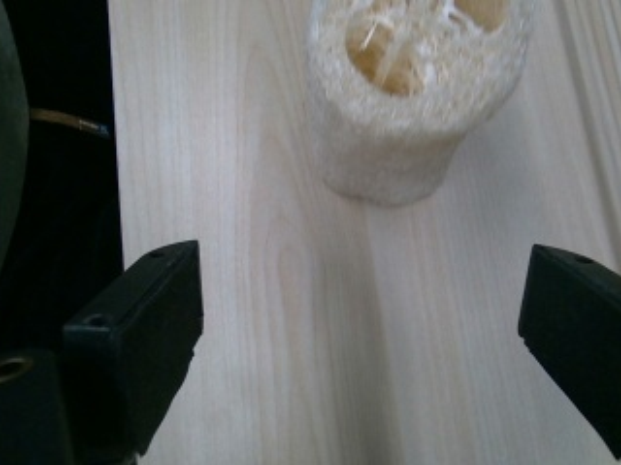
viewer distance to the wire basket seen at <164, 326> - not in frame
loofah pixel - <414, 95>
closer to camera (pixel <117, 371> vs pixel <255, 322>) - pixel <117, 371>
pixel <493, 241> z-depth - 17.6 cm
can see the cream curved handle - no
